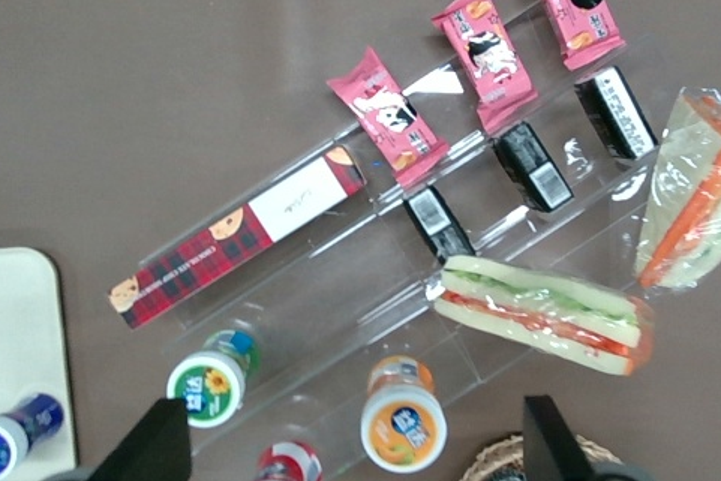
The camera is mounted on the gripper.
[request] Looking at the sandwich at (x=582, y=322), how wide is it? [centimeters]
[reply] Around 5.2 cm
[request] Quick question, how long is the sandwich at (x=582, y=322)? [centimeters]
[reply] Around 15.7 cm
